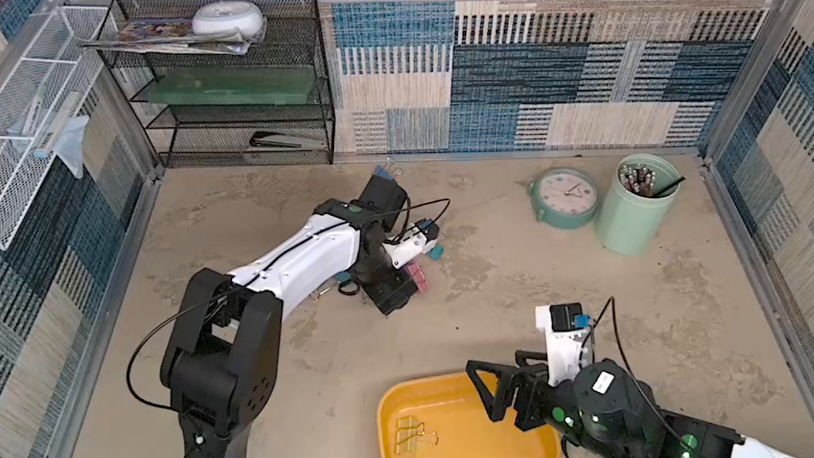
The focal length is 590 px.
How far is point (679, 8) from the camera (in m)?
1.02
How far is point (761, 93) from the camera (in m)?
1.10
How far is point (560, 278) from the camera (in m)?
1.04
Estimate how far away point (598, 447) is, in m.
0.61
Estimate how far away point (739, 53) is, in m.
1.09
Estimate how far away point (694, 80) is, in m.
1.14
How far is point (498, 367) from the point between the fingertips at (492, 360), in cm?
9.0
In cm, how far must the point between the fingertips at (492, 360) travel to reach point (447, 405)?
17.6
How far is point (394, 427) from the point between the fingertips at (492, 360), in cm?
21.3
